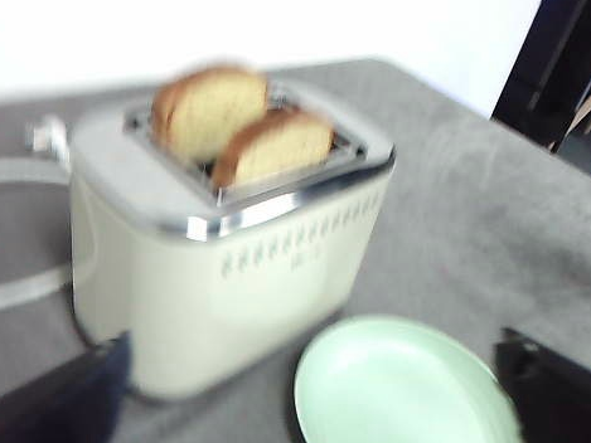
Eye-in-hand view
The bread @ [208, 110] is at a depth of 0.440 m.
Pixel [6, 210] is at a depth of 0.610 m.
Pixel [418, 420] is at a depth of 0.483 m.
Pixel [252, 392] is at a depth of 0.483 m.
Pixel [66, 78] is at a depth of 0.827 m.
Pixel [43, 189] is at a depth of 0.650 m.
